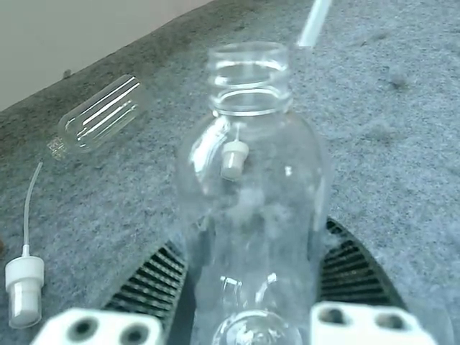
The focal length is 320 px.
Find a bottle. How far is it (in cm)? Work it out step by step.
Pixel: (99, 118)
Endpoints: (51, 151), (144, 88)
Apparent span = sqrt((144 - 51)^2 + (151 - 88)^2) = 112 px
Actual span ≈ 13.1 cm
Depth = focal length * actual span / apparent span = 320 * 13.1 / 112 = 37.4 cm
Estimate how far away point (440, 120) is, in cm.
27.7
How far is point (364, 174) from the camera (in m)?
0.249
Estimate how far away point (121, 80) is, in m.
0.434
